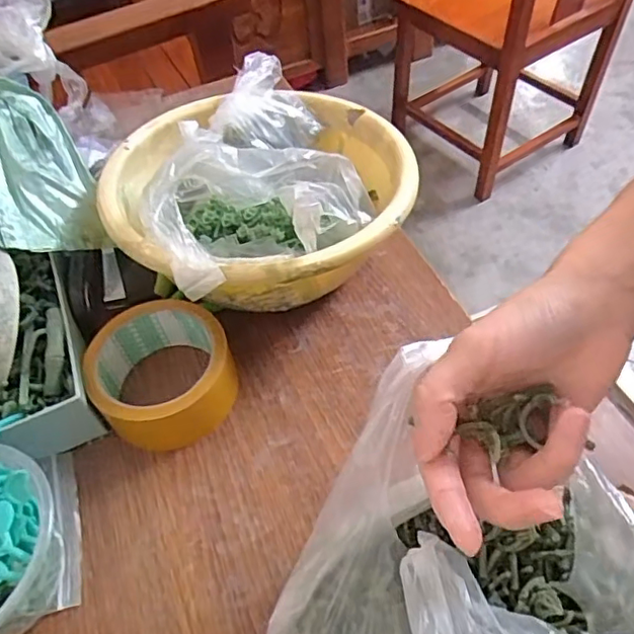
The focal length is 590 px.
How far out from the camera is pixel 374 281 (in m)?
0.474

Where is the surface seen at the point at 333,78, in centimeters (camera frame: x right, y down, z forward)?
(5.7, -81.0, 201.5)

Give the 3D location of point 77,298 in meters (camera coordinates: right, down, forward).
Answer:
(-0.179, -0.014, 0.443)

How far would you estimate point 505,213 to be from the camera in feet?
5.157

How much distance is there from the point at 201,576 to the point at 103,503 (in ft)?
0.273

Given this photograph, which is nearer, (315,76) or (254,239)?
(254,239)

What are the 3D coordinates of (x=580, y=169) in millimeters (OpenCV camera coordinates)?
(726, -406, 1634)

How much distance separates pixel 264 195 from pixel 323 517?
0.708 ft

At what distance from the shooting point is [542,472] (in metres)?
0.243

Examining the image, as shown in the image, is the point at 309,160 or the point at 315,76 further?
the point at 315,76

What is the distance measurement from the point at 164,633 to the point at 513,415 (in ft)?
0.736

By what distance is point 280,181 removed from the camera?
1.333 ft

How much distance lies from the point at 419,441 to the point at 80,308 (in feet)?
0.994

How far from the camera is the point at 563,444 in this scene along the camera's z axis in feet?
0.783

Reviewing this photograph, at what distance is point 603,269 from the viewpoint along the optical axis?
0.255 metres

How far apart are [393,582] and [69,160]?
396 mm

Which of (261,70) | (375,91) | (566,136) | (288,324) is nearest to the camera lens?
(288,324)

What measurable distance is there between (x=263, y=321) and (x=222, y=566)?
0.176 meters

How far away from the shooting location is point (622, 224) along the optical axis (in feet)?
0.865

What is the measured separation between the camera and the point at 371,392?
40.8 cm

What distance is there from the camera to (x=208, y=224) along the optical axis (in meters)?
0.447

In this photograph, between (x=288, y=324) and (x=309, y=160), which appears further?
(x=288, y=324)

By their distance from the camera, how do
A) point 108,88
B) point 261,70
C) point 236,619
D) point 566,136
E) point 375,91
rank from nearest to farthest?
point 236,619 → point 261,70 → point 108,88 → point 566,136 → point 375,91
